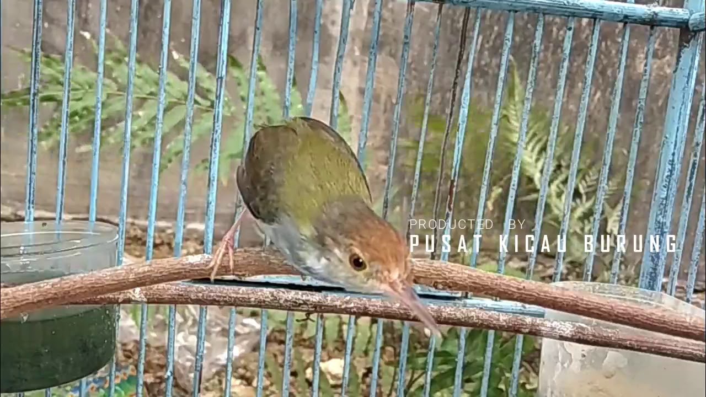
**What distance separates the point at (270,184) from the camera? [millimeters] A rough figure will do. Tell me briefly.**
Maybe 326 mm.

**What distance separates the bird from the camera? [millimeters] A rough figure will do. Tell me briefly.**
Maybe 312 mm.

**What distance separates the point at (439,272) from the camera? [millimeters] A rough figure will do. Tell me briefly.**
Maybe 297 mm.

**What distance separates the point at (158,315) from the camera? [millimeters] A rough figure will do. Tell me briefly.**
Maybe 403 mm.

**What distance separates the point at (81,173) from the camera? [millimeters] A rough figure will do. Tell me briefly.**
Maybe 389 mm.

